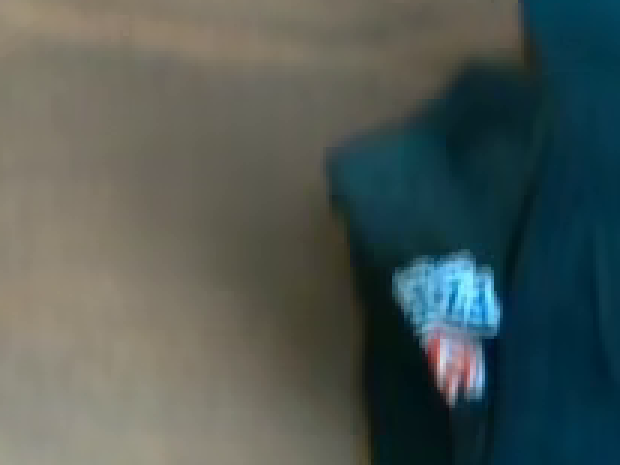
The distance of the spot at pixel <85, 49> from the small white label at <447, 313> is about 0.171 m.
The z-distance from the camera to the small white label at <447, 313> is 0.329 m.
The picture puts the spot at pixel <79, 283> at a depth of 0.344 m.
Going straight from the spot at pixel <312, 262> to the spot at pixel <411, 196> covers 0.044 m.
